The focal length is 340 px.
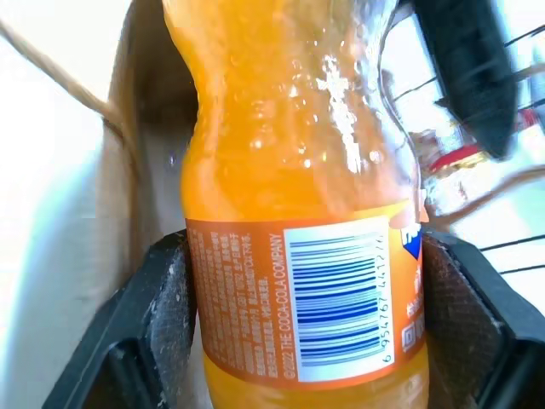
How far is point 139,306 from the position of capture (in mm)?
63

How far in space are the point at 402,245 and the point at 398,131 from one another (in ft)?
0.092

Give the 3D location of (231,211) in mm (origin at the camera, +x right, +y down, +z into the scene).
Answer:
(-7, 2, 68)

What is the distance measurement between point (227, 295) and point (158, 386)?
0.021 metres

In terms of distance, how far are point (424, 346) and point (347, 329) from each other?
0.082 ft

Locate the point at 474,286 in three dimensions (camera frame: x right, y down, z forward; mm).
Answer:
(41, 16, 66)

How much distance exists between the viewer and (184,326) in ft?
0.255

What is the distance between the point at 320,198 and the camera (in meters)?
0.065

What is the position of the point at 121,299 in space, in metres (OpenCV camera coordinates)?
(-0.029, 0.019, 0.065)

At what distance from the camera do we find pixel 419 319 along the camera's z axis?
0.075 meters

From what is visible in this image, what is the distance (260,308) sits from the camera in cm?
6.7

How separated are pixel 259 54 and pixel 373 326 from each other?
61 millimetres

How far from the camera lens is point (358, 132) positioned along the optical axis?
71 millimetres

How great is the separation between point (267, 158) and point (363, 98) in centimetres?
2.7

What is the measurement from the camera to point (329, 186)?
0.065 m

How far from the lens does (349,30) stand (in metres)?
0.075

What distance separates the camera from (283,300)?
6.5 cm
